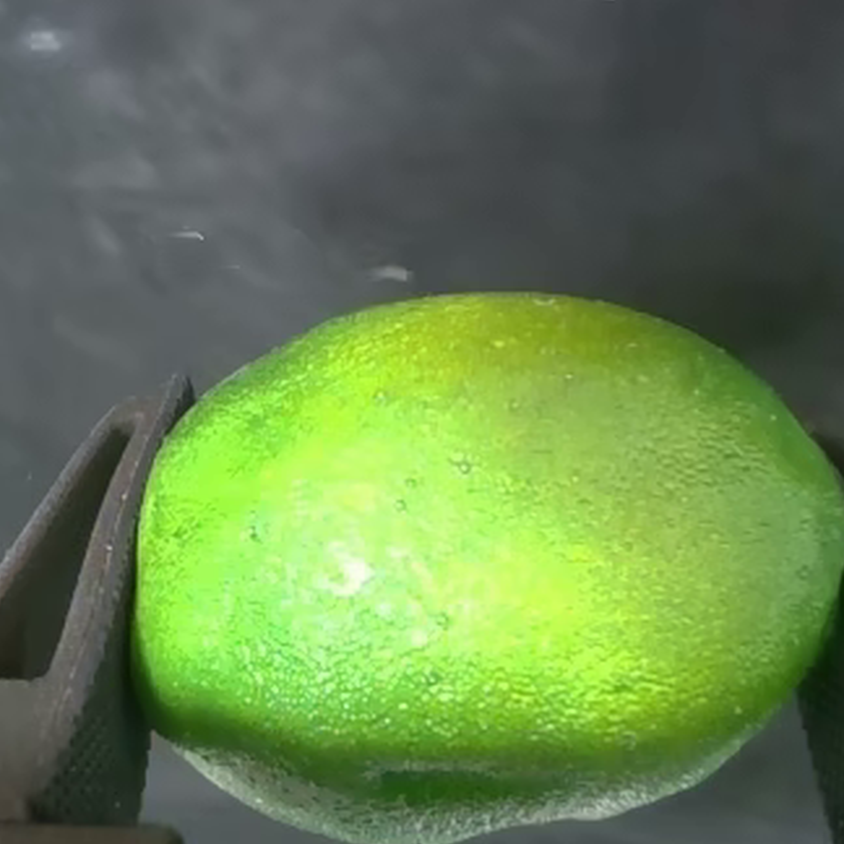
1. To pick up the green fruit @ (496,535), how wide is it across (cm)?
Approximately 7.4 cm.
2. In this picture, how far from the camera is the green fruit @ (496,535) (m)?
Approximately 0.075 m.
